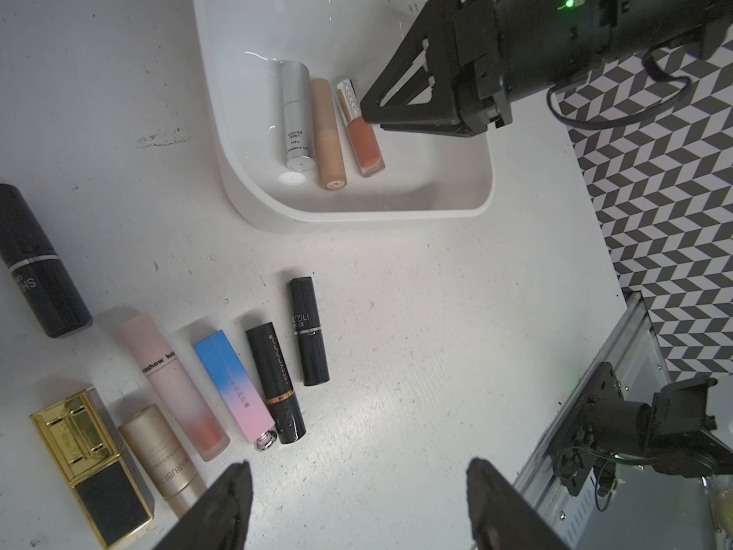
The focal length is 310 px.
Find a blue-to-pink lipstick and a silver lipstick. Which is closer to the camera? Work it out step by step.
Blue-to-pink lipstick: at (232, 385), depth ≈ 20.3 cm
Silver lipstick: at (296, 122), depth ≈ 25.8 cm
Depths: 20.3 < 25.8
Closer to the camera: blue-to-pink lipstick
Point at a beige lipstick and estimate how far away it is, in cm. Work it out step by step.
Position in the image: (327, 136)
Edges: (320, 77), (333, 190)
Span in pixels = sqrt((333 - 320)^2 + (190 - 77)^2) = 114 px
True span ≈ 9.4 cm
Depth = focal length * true span / span in pixels = 310 * 9.4 / 114 = 25.6 cm
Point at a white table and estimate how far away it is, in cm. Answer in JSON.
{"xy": [401, 330], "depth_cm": 30.4}
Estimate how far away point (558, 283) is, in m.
0.462
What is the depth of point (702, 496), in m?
0.633
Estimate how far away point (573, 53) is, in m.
0.187
